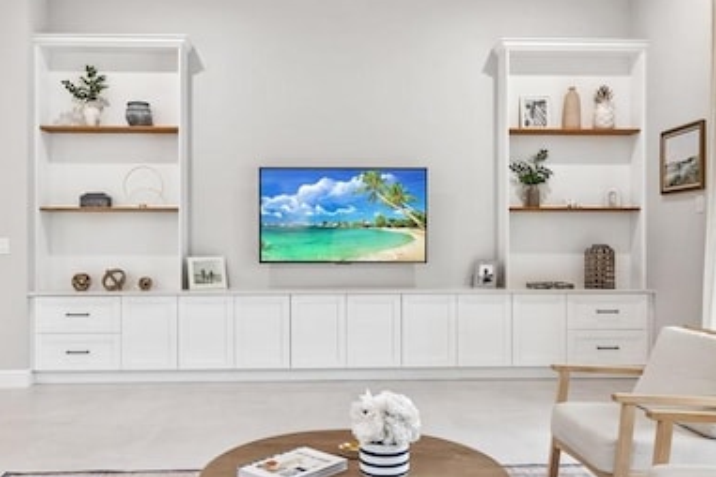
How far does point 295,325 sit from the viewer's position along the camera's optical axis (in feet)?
15.4

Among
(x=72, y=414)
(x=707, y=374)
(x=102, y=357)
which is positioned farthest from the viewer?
(x=102, y=357)

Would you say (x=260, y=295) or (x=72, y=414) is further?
(x=260, y=295)

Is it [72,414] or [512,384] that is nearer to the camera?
[72,414]

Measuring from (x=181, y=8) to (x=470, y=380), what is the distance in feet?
12.5

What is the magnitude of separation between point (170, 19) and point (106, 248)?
1946 mm

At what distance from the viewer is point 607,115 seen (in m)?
5.04

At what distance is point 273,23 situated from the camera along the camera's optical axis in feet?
16.7

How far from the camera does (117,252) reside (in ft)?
16.3

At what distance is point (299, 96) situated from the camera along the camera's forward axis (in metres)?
5.10

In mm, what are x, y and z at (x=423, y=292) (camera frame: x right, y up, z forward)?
(507, -419, 4772)

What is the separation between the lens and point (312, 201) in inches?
196

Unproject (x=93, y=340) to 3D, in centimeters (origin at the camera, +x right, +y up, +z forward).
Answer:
(-200, -77, 456)

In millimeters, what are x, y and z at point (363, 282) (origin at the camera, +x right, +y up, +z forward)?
(43, -372, 5116)

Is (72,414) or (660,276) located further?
(660,276)

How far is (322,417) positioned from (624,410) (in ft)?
6.70

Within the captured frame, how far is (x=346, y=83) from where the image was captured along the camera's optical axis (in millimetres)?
5135

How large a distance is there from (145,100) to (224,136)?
2.28 feet

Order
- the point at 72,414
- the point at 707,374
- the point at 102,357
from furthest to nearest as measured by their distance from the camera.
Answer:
the point at 102,357 → the point at 72,414 → the point at 707,374

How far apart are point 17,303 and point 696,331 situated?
439cm

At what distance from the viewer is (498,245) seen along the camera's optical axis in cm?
511

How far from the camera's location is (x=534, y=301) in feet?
15.7

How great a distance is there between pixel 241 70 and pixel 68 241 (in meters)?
1.98
